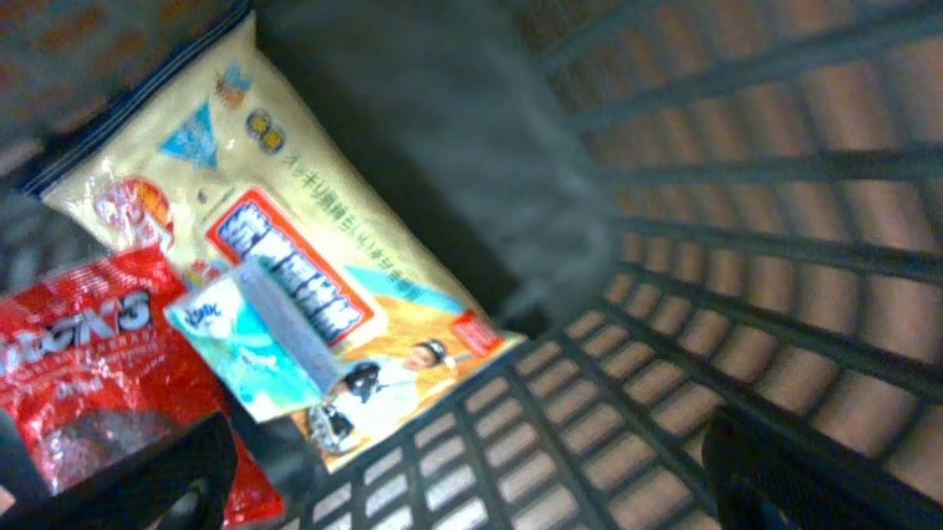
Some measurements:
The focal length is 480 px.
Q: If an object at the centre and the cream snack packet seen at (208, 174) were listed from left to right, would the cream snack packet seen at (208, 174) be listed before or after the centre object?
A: Before.
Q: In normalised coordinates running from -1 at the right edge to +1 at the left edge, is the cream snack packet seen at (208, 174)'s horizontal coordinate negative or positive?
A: Positive.
